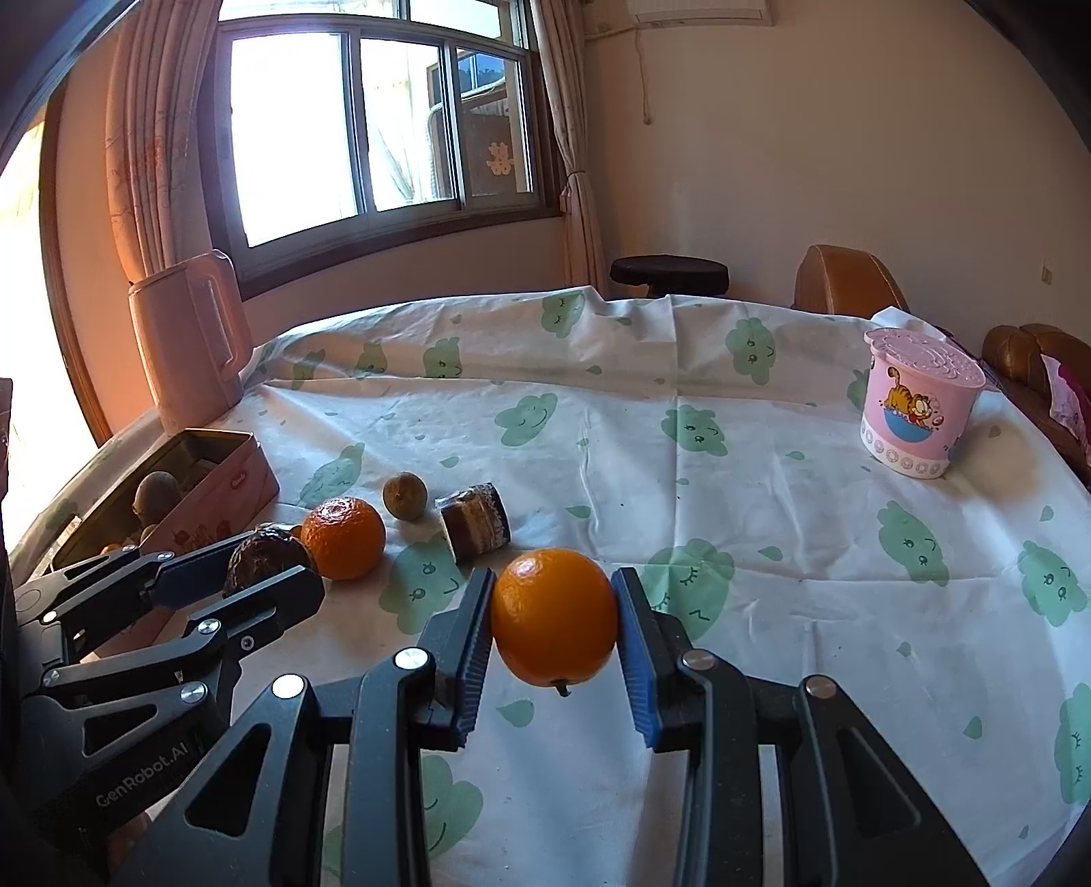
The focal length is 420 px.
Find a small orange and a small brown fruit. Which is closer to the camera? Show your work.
Small orange: at (342, 534), depth ≈ 18.4 cm
Small brown fruit: at (403, 494), depth ≈ 22.3 cm
Compare the depths: 18.4 < 22.3
Closer to the camera: small orange
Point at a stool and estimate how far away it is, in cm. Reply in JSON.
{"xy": [683, 275], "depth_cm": 172.1}
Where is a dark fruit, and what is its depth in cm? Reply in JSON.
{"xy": [266, 553], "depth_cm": 12.6}
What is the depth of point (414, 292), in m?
1.465
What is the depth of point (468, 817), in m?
0.104
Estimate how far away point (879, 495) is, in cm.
20.7
